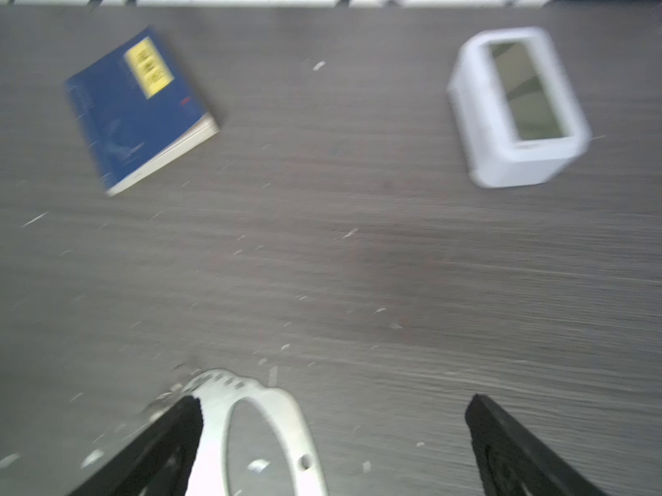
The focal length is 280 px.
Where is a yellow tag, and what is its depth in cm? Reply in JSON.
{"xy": [148, 67], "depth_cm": 33.7}
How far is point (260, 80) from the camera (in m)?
0.339
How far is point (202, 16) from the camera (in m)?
0.389
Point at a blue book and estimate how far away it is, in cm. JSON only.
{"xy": [145, 119], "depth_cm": 31.3}
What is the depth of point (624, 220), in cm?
24.7
